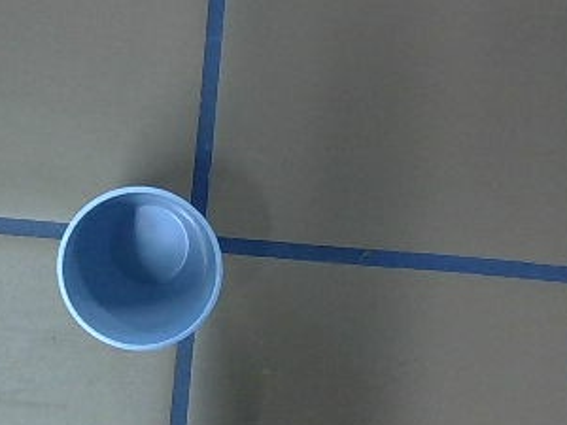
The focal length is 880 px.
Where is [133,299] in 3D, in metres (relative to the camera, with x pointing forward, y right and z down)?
(0.495, -0.085, 0.050)

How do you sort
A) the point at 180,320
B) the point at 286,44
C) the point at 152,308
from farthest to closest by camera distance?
the point at 286,44 → the point at 152,308 → the point at 180,320

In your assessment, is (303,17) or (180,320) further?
(303,17)

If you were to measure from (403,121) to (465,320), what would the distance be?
4.88 inches

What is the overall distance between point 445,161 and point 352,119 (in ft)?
0.197

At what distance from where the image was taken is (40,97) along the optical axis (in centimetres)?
50.3

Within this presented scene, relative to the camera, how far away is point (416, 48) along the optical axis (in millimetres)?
527

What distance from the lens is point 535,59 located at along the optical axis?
53.5cm

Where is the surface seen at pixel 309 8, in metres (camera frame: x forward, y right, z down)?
(0.518, 0.015, -0.120)

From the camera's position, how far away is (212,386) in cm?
52.8

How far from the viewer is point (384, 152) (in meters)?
0.529

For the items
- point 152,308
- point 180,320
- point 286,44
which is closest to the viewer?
point 180,320

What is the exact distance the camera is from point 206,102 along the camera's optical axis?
0.515 metres

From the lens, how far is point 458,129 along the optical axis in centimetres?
53.3

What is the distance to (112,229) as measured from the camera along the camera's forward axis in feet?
1.677

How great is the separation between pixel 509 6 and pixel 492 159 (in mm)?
90

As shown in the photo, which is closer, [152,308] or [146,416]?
[152,308]

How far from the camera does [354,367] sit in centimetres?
53.6

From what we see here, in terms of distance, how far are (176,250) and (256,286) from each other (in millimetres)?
52

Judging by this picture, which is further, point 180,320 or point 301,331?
point 301,331

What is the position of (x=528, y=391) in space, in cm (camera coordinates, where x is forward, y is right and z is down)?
(54.9, 14.4, 10.7)

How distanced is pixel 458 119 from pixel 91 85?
0.714 ft

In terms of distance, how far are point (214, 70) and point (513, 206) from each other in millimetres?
194
